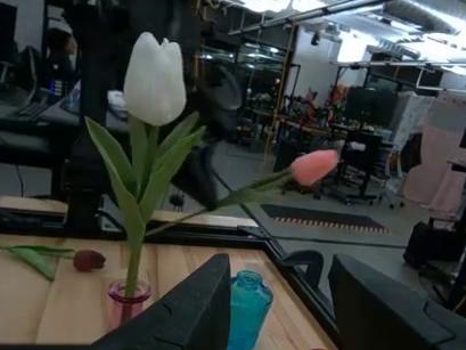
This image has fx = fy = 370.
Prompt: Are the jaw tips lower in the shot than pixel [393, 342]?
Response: No.

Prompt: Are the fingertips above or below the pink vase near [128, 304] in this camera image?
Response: In the camera image, the fingertips are above the pink vase near [128, 304].

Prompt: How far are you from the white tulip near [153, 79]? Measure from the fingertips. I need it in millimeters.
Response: Approximately 149 mm.

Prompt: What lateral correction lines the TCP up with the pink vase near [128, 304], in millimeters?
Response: From here, 106 mm left.

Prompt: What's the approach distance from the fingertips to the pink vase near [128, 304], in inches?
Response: I'd say 5.9 in.

